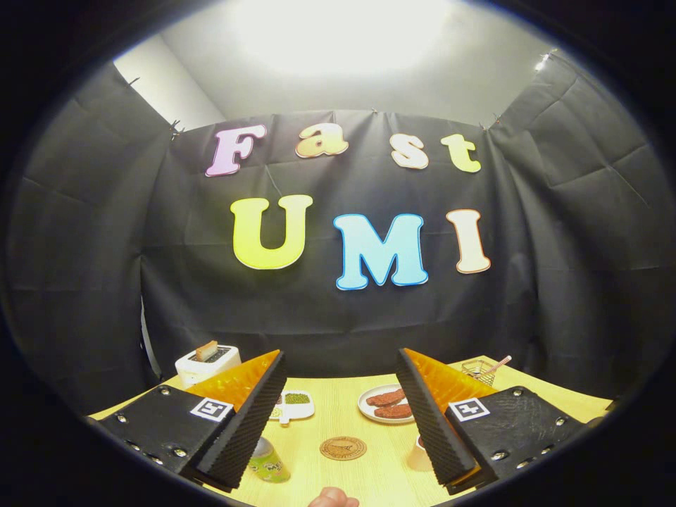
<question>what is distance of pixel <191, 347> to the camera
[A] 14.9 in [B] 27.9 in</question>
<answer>B</answer>
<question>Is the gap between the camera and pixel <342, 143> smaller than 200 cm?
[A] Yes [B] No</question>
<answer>A</answer>
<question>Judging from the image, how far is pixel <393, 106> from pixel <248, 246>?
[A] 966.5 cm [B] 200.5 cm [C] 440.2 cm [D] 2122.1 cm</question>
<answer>B</answer>
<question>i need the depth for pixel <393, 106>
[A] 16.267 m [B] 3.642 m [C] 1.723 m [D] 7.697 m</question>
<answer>C</answer>
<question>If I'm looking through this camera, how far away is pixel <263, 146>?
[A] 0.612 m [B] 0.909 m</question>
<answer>B</answer>
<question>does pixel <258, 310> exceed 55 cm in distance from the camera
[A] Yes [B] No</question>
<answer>A</answer>
